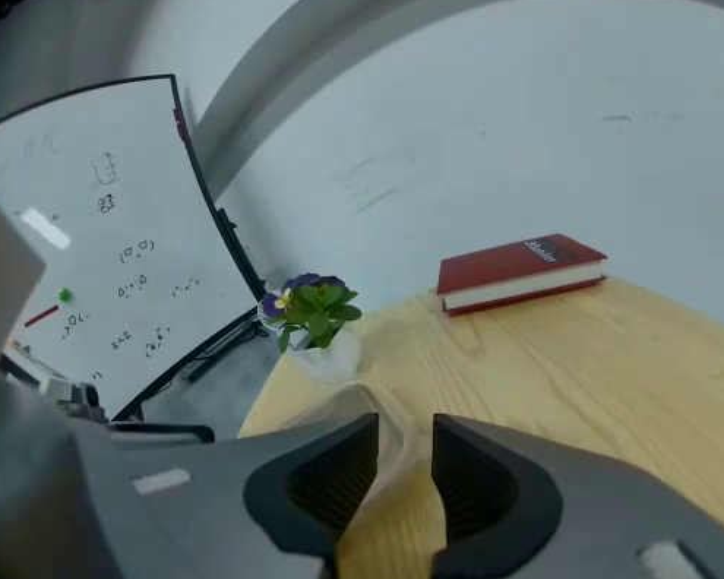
Check whether point x=445, y=326 lies at a greater depth than point x=255, y=367.
(A) No
(B) Yes
A
Quick one: depth of point x=438, y=164?
(A) 45.7 cm
(B) 91.6 cm
A
is point x=381, y=221 further away than 120 cm from cam
(A) No
(B) Yes
A
How far from the camera would you say point x=443, y=304 is?
(A) 48.2 cm
(B) 30.6 cm
(C) 76.0 cm
(D) 119.7 cm
B
I want to know how far point x=259, y=281 is from the camera.
(A) 39.4 cm
(B) 66.9 cm
B
